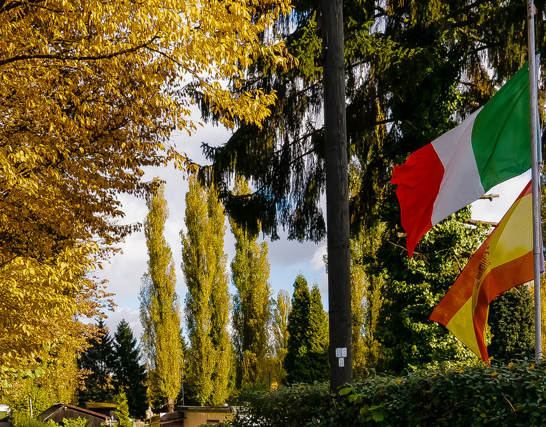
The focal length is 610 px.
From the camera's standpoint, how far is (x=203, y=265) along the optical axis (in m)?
36.7

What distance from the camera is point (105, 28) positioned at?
710cm

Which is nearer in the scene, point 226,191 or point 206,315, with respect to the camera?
point 226,191

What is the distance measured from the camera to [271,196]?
1396 centimetres

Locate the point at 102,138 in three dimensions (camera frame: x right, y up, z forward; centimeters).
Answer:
(-263, 115, 930)

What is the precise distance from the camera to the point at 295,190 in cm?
1392

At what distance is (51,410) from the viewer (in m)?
35.2

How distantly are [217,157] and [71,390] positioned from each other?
26.1m

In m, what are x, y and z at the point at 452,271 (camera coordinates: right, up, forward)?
(3.69, -1.22, 12.65)

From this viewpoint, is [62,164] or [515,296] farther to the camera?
[515,296]

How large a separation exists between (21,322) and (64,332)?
6330 mm

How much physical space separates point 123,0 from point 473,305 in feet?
16.5

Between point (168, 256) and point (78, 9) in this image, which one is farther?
point (168, 256)

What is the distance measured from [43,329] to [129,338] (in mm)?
54471

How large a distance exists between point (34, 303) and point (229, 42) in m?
3.96

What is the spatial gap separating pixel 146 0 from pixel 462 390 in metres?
4.73

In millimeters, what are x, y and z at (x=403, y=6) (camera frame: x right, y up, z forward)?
(2621, 4153, 12790)

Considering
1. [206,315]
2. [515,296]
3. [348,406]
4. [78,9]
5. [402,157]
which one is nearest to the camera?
[348,406]

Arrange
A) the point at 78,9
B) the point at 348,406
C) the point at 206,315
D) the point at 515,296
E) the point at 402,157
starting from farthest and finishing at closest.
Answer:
the point at 206,315
the point at 515,296
the point at 402,157
the point at 78,9
the point at 348,406

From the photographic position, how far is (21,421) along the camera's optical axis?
77.5 ft

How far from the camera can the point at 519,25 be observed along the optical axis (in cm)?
1098

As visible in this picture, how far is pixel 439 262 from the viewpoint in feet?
41.6

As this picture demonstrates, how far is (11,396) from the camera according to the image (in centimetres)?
2302
